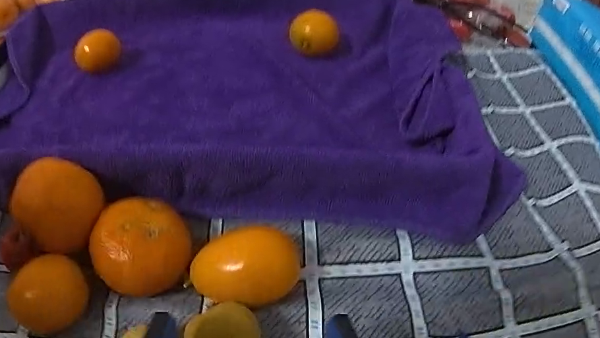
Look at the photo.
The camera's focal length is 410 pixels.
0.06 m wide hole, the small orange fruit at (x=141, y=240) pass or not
yes
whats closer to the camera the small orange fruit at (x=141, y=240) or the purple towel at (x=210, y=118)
Between the small orange fruit at (x=141, y=240) and the purple towel at (x=210, y=118), the one that comes first in depth is the small orange fruit.
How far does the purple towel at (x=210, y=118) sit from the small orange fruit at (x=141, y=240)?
A string stretched from the small orange fruit at (x=141, y=240) to the purple towel at (x=210, y=118) would measure 0.103 m.
